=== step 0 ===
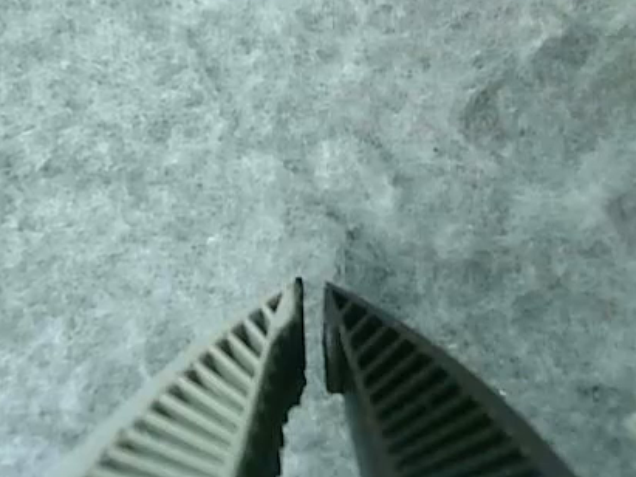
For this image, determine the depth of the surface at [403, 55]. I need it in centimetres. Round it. 15 centimetres
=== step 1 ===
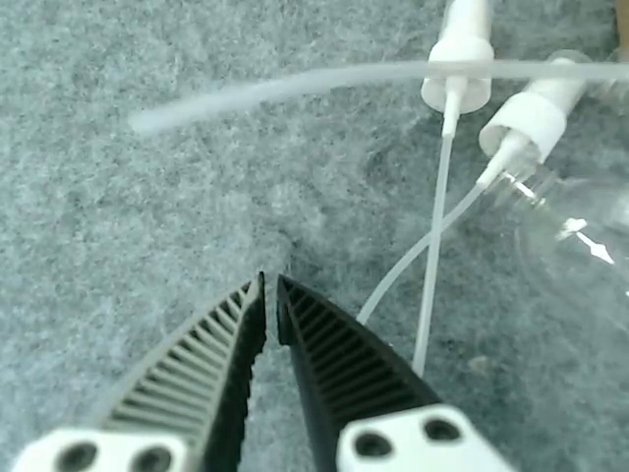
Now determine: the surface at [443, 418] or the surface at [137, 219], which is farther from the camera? the surface at [137, 219]
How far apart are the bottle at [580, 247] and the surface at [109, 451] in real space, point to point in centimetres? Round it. 14 centimetres
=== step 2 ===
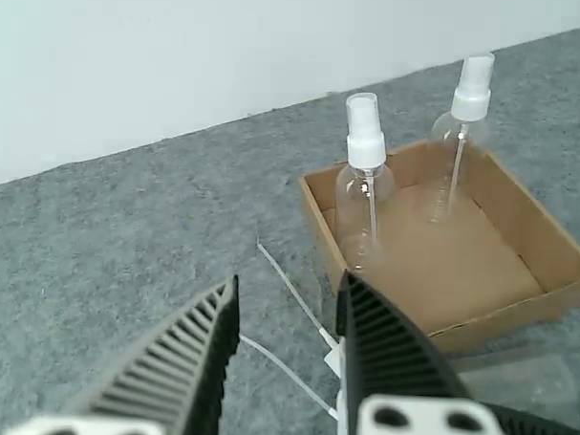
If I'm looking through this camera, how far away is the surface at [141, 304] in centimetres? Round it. 32 centimetres
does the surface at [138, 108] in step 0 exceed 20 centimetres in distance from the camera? no
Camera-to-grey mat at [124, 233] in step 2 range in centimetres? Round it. 36 centimetres
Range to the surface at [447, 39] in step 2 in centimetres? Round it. 46 centimetres
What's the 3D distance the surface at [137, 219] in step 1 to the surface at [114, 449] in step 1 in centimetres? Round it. 9 centimetres
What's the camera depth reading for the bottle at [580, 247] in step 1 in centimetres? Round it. 14 centimetres
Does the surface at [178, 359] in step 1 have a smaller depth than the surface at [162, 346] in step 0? yes
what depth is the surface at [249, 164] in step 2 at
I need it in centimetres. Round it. 39 centimetres
